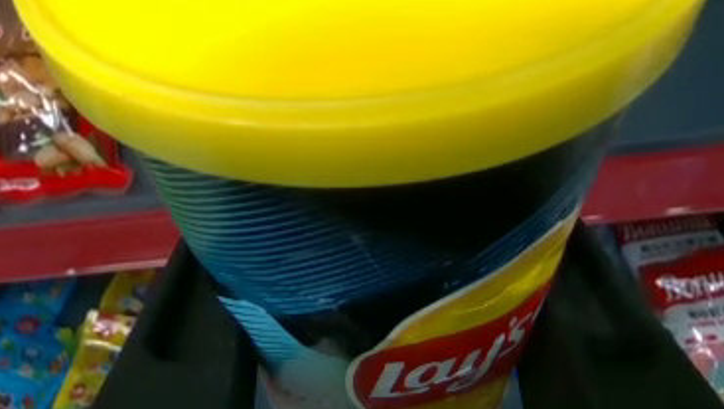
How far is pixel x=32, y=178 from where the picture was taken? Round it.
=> 16 inches
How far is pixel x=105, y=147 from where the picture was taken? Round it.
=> 16 inches
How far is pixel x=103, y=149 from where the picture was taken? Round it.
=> 16 inches
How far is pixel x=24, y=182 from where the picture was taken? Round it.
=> 16 inches
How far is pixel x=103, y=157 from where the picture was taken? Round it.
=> 16 inches
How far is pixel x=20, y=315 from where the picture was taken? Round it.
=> 33 inches
